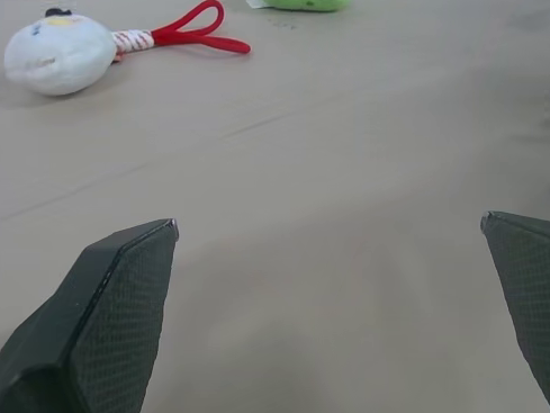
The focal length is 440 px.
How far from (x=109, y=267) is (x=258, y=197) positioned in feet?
0.412

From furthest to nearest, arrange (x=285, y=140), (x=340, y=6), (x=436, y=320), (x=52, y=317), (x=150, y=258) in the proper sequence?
(x=340, y=6), (x=285, y=140), (x=436, y=320), (x=150, y=258), (x=52, y=317)

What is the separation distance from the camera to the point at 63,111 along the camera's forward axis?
0.270 metres

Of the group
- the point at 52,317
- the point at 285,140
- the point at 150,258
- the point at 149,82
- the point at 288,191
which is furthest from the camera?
the point at 149,82

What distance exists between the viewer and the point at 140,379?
0.077m

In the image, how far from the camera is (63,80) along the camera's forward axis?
0.853 ft

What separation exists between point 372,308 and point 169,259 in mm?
74

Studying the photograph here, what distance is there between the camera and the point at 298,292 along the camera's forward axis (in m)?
0.147

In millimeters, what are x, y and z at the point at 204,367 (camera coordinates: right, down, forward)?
(-19, 43, 118)

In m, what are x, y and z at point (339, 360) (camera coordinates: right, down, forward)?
(0.019, 0.044, 0.125)

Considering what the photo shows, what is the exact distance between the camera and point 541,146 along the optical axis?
23.3cm

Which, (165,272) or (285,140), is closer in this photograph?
(165,272)

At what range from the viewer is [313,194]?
0.644 feet

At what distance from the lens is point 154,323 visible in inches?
3.37

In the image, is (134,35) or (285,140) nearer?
(285,140)

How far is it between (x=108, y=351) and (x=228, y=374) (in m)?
0.057

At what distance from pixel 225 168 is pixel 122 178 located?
1.89 inches

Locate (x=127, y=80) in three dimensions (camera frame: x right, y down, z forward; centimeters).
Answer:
(-10.2, -8.8, 31.5)

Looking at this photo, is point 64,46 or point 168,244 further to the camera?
point 64,46

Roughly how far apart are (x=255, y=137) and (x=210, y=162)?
35mm

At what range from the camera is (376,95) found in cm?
29.7

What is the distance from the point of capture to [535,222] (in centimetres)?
8.5

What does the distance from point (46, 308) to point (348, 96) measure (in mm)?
259
